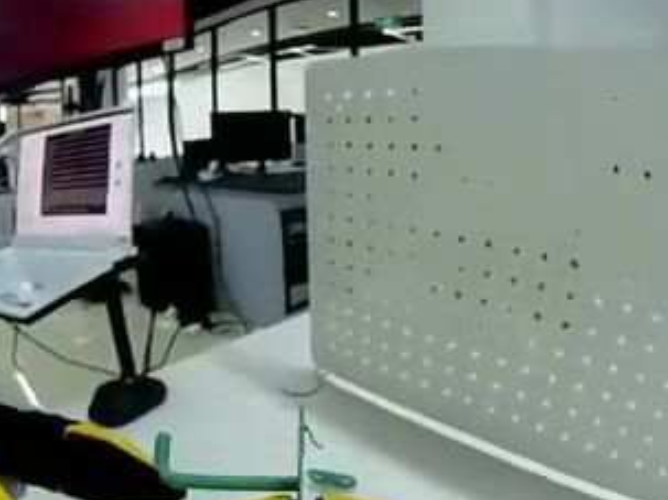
[request] What's the depth to the surface at <296, 177>? Tell me briefly.
[reply] The camera depth at the surface at <296, 177> is 282.8 cm.
[request] What's the depth to the surface at <100, 395>? Tell me briefly.
[reply] The camera depth at the surface at <100, 395> is 45.2 cm.
[request] What's the depth to the surface at <84, 368>? Tell me briefly.
[reply] The camera depth at the surface at <84, 368> is 201.9 cm.
[request] What's the depth to the surface at <644, 498>? Tell me briefly.
[reply] The camera depth at the surface at <644, 498> is 30.2 cm.
[request] What's the depth to the surface at <236, 415>? Tell me briefly.
[reply] The camera depth at the surface at <236, 415> is 48.2 cm.
[request] What's the depth to the surface at <406, 446>? Tell me briefly.
[reply] The camera depth at the surface at <406, 446> is 43.2 cm.
[request] Find the real distance, not the image one, between the surface at <84, 368> and the surface at <296, 177>. Use a full sentence.
[reply] The straight-line distance between the surface at <84, 368> and the surface at <296, 177> is 164.9 cm.
[request] How far back from the lens is the surface at <640, 289>? Use a full sentence.
[reply] Looking through the camera, the surface at <640, 289> is about 29.6 cm away.
